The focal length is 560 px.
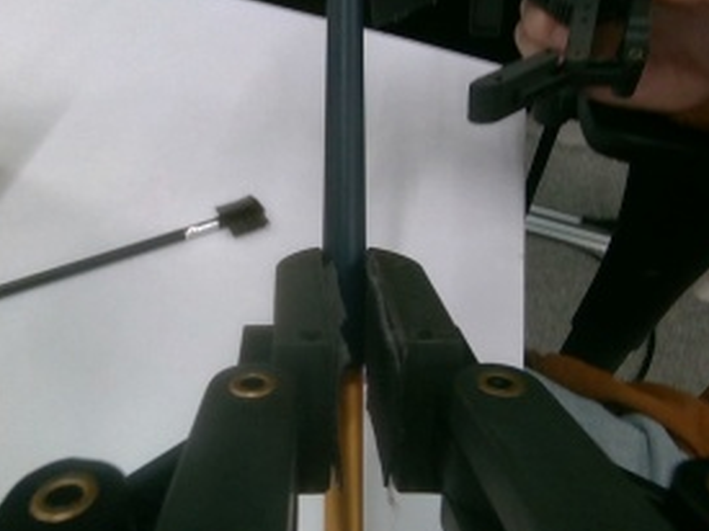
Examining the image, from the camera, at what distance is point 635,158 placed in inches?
14.27

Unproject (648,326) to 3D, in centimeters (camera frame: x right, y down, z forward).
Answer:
(25.1, 5.2, 51.2)

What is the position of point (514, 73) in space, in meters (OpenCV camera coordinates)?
(0.066, -0.081, 0.243)

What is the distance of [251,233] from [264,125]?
0.097 meters

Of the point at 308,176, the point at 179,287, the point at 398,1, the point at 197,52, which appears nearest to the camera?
the point at 179,287

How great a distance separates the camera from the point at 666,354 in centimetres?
129.5

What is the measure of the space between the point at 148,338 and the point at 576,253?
129.4 centimetres

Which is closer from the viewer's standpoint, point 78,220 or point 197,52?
point 78,220

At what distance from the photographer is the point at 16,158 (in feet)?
0.991

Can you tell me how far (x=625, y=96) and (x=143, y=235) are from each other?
0.240 m

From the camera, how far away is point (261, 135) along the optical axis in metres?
0.363

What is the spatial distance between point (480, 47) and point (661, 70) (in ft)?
0.786

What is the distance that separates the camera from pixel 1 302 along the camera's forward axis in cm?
24.8

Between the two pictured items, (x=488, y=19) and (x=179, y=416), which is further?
(x=488, y=19)

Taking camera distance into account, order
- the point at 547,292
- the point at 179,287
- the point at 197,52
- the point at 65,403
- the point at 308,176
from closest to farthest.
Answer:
the point at 65,403
the point at 179,287
the point at 308,176
the point at 197,52
the point at 547,292

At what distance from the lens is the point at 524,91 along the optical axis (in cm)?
24.5

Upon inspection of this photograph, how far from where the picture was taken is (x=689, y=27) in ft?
0.956

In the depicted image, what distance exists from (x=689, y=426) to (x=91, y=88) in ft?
1.442

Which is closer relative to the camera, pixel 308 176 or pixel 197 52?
pixel 308 176

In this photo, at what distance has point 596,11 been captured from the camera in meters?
0.263

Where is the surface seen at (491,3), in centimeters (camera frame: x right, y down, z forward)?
(7.5, -14.5, 31.7)

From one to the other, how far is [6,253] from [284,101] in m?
0.210

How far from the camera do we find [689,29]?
0.294 m
